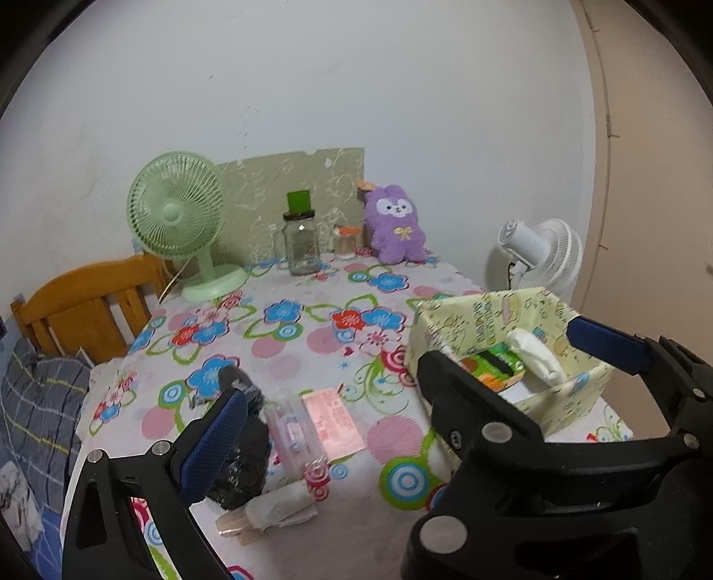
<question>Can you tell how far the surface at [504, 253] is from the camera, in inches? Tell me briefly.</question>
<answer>From the viewpoint of this photo, the surface at [504, 253] is 35.2 in away.</answer>
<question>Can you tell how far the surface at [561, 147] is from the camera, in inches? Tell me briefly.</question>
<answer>From the viewpoint of this photo, the surface at [561, 147] is 28.0 in away.</answer>
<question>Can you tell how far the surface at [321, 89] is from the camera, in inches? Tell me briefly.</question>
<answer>From the viewpoint of this photo, the surface at [321, 89] is 20.3 in away.</answer>
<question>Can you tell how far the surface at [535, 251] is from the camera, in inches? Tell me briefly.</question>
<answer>From the viewpoint of this photo, the surface at [535, 251] is 26.9 in away.</answer>
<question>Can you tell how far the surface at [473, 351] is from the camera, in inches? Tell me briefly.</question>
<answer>From the viewpoint of this photo, the surface at [473, 351] is 12.6 in away.</answer>
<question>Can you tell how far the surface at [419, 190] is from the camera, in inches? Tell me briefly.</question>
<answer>From the viewpoint of this photo, the surface at [419, 190] is 28.1 in away.</answer>
